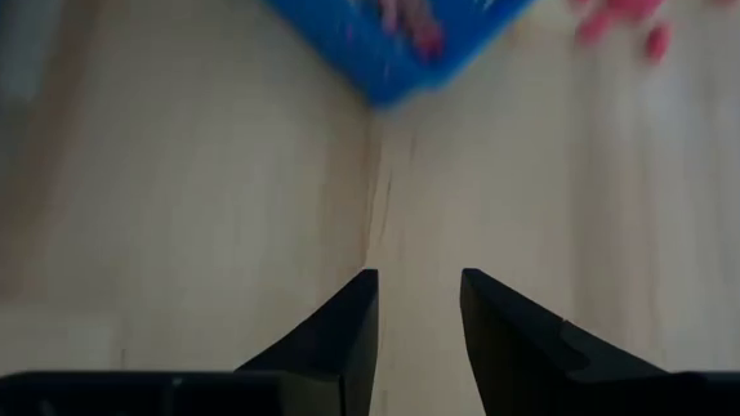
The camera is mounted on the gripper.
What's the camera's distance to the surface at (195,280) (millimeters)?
168
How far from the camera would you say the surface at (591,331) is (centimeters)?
20.8
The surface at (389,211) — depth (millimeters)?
196
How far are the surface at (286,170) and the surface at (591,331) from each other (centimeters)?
17.0
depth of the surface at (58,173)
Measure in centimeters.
16.5
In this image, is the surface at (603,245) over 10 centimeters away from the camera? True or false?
true
